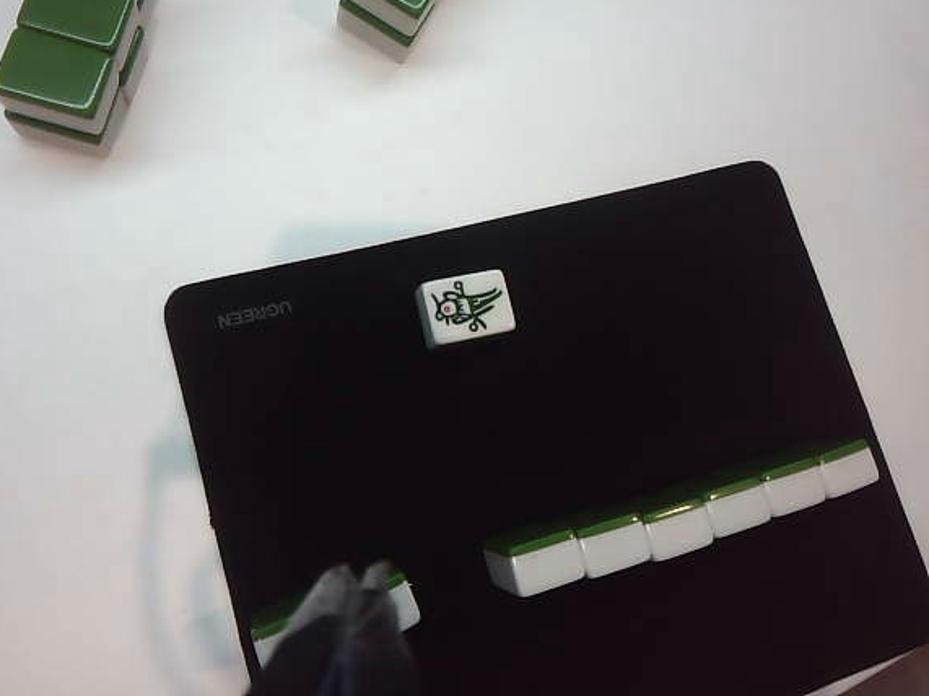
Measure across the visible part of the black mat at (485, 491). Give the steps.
Physical size ≈ 36.6 cm
Edges: (220, 550), (865, 409)
Apparent size = √((865 − 220)² + (550 − 409)²) = 660 px
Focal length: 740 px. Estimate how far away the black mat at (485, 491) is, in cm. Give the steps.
Distance from the camera = focal length × physical size ÷ apparent size = 740 × 36.6 ÷ 660 = 41.0 cm
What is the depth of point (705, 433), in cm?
40.7
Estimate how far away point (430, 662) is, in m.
0.352
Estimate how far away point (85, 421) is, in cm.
34.6
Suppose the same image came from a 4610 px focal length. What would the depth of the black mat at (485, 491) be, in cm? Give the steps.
Distance from the camera = focal length × physical size ÷ apparent size = 4610 × 36.6 ÷ 660 = 255.6 cm
